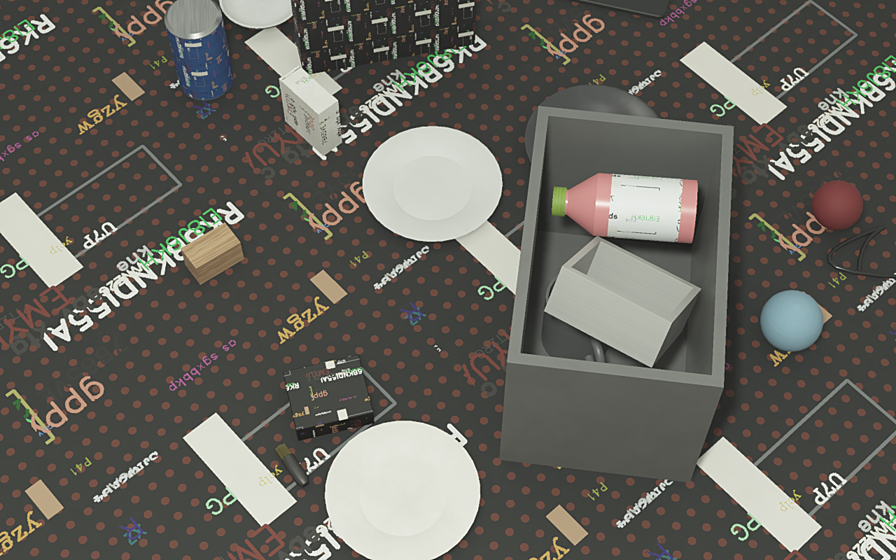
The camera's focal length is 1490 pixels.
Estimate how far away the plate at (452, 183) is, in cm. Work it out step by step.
True span ≈ 16.2 cm
Edge pixels: (362, 183), (502, 183)
Span in the image = 502 - 362 = 140 px
Distance from the camera = focal length × true span / span in the image = 1490 × 16.2 / 140 = 172.4 cm
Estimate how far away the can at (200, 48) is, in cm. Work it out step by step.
True span ≈ 6.5 cm
Edge pixels: (172, 54), (227, 43)
Span in the image = √((227 - 172)² + (54 - 43)²) = 56 px
Distance from the camera = focal length × true span / span in the image = 1490 × 6.5 / 56 = 172.9 cm
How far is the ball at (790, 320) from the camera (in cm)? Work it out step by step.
True span ≈ 6.5 cm
Edge pixels: (760, 320), (822, 320)
Span in the image = 822 - 760 = 62 px
Distance from the camera = focal length × true span / span in the image = 1490 × 6.5 / 62 = 156.2 cm
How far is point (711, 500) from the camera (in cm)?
154.7
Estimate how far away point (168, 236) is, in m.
1.711
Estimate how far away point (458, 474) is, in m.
1.549
